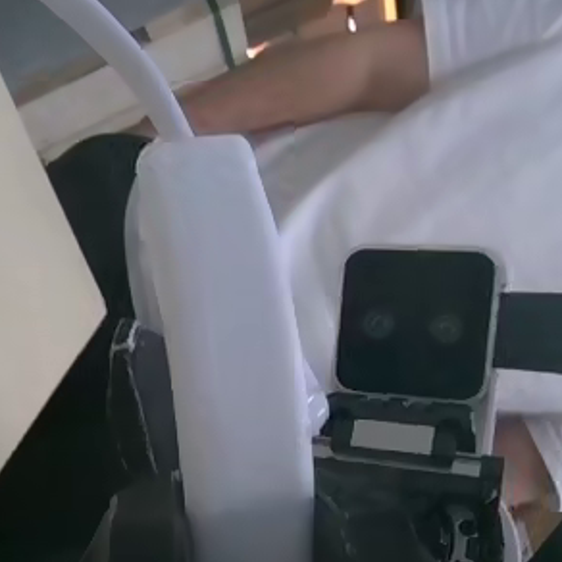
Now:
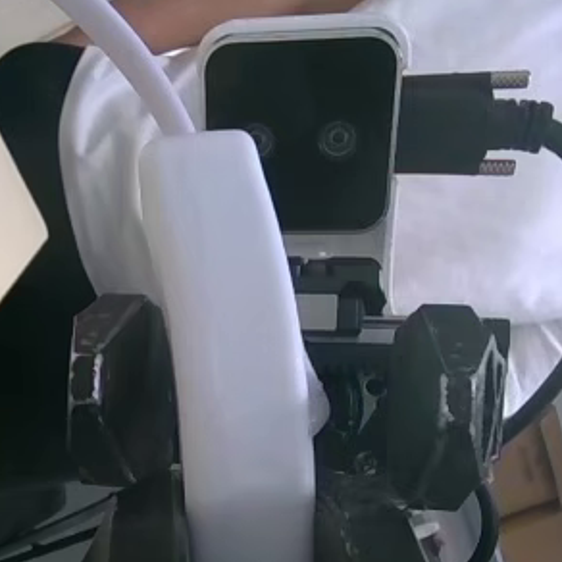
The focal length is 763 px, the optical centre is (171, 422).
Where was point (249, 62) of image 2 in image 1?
moved
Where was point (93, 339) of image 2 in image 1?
moved
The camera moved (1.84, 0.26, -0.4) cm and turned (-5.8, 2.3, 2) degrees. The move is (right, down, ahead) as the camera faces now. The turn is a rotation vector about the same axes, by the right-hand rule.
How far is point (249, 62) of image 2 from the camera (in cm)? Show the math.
Same point in image 1: it moved, so can't triangulate
Estimated depth: about 15.8 cm
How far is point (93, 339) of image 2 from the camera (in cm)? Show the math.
Same point in image 1: it moved, so can't triangulate
Estimated depth: about 9.8 cm
